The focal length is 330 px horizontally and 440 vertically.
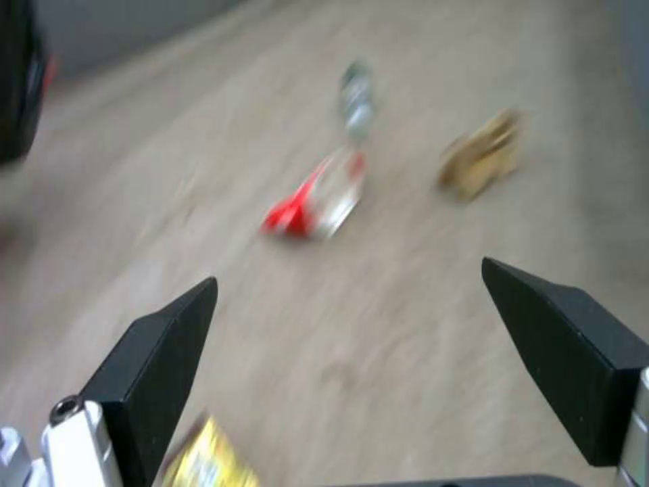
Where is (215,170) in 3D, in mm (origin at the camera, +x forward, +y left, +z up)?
(700, 228, 110)

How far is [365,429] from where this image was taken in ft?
1.169

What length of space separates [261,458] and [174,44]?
1.154 meters

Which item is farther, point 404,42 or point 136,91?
point 404,42

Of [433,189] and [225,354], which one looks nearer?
[225,354]

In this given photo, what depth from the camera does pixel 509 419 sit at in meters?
0.359

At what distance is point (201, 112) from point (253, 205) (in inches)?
16.02

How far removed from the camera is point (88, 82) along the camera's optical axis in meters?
0.930

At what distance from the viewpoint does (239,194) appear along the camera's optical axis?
0.643 meters

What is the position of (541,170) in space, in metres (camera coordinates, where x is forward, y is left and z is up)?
(0.679, -0.444, 0.107)

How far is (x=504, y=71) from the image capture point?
1002 mm

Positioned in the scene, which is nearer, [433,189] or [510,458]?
[510,458]

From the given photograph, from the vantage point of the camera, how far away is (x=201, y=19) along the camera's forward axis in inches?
48.99

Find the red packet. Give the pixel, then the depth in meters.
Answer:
[311, 199], 0.540 meters

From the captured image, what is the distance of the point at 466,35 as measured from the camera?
44.83 inches

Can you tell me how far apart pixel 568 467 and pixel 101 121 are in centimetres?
107.8

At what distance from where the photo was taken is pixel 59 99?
2.887ft

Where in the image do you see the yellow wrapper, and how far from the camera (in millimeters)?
(209, 459), 332 millimeters

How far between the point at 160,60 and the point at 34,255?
0.741 metres
